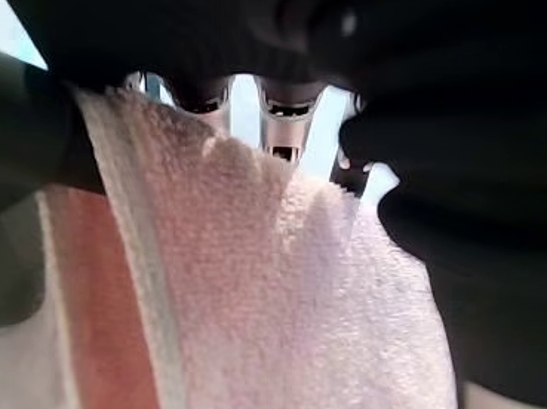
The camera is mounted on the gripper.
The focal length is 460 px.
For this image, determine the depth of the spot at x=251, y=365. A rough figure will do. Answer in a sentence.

It's roughly 16 cm from the lens.

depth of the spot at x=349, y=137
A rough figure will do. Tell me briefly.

Roughly 7 cm from the viewpoint.

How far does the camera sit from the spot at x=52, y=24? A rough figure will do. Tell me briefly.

Roughly 8 cm from the viewpoint.

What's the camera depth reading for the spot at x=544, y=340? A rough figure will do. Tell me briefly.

Approximately 6 cm.

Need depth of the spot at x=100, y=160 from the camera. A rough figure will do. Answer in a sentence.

It's about 11 cm away.

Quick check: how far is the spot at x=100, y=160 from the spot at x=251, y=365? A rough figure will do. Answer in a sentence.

They're about 9 cm apart.

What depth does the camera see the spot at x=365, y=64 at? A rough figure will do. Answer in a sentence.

The spot at x=365, y=64 sits about 6 cm away.

